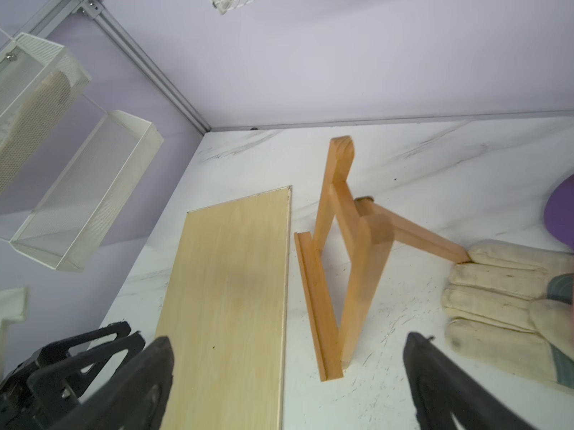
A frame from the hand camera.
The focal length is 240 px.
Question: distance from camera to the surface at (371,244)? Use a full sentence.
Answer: The estimated depth of the surface at (371,244) from the camera is 13.4 cm.

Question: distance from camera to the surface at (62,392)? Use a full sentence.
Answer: The estimated depth of the surface at (62,392) from the camera is 20.1 cm.

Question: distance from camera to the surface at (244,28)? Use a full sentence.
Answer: The estimated depth of the surface at (244,28) from the camera is 45.2 cm.

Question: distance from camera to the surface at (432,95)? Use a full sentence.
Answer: The estimated depth of the surface at (432,95) from the camera is 42.3 cm.

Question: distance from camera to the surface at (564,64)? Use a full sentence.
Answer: The estimated depth of the surface at (564,64) from the camera is 31.8 cm.

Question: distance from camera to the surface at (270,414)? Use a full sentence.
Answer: The estimated depth of the surface at (270,414) from the camera is 34.9 cm.

